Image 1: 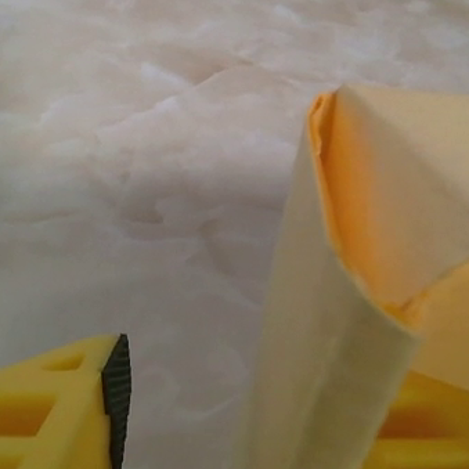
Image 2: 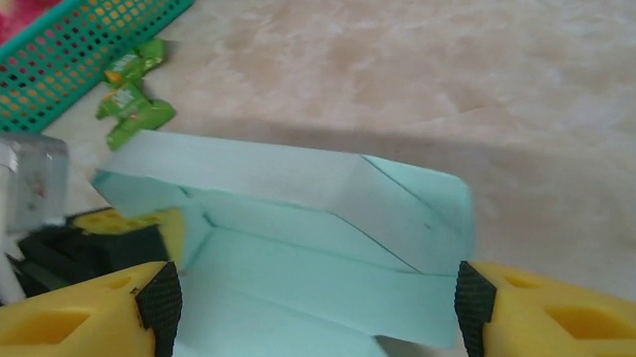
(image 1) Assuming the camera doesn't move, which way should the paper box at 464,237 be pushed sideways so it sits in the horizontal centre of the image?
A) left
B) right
A)
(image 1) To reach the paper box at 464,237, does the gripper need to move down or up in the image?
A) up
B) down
A)
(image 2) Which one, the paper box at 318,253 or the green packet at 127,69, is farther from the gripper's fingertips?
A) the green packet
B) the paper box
A)
